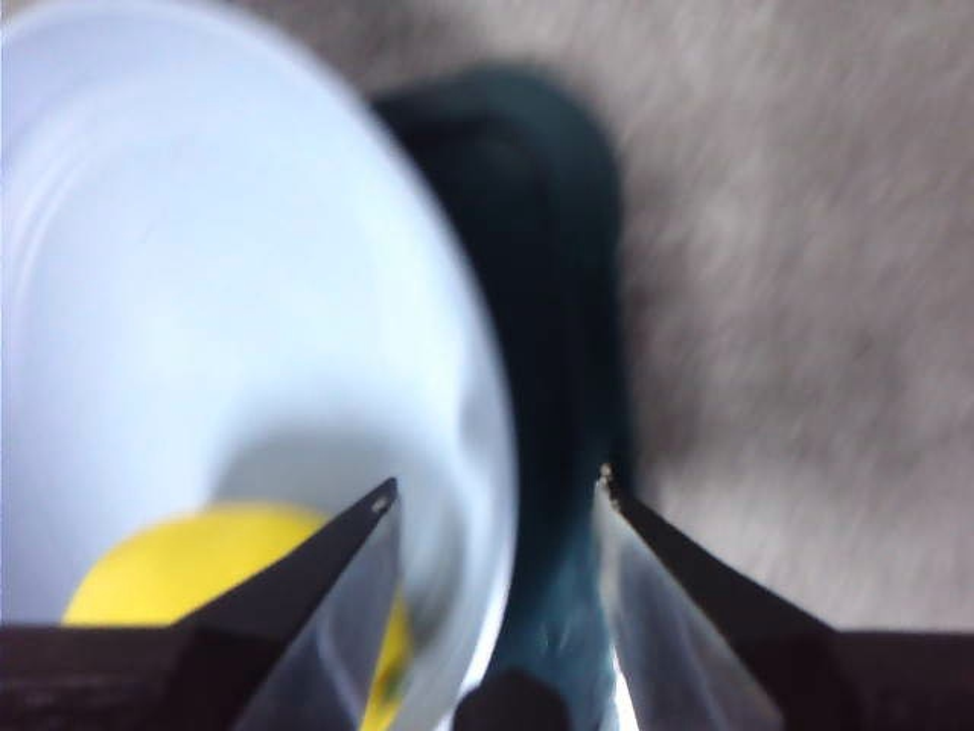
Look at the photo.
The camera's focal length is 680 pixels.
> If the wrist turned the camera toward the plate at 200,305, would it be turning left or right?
left
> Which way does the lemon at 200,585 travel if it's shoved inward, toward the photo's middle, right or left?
right
